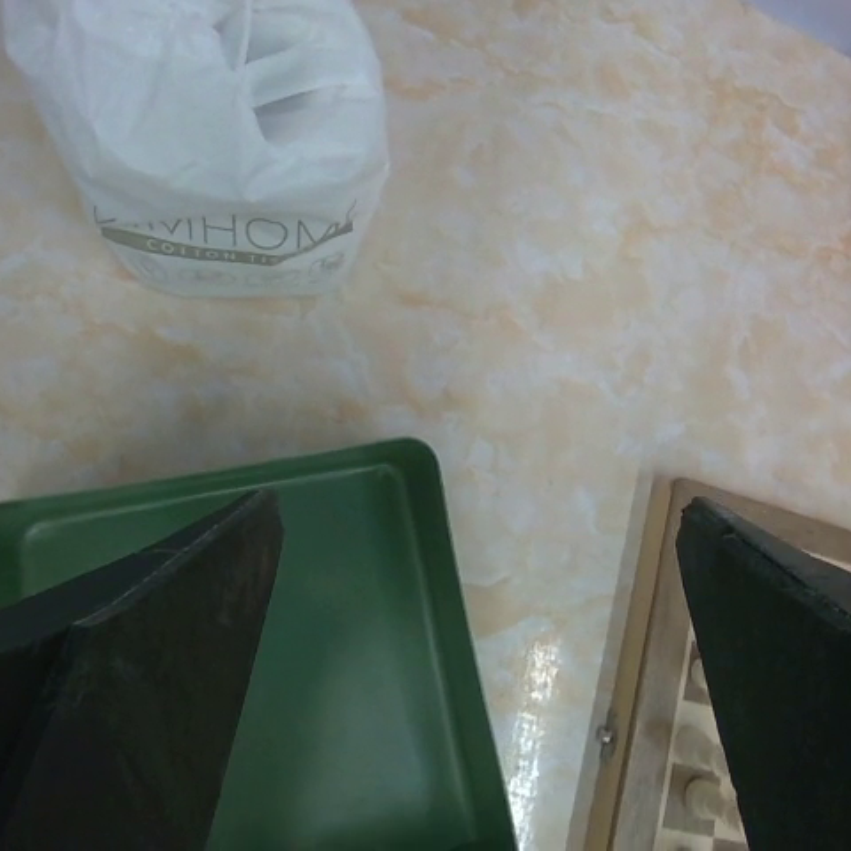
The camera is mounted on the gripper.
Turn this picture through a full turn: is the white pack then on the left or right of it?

Left.

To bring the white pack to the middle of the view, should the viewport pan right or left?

Left.

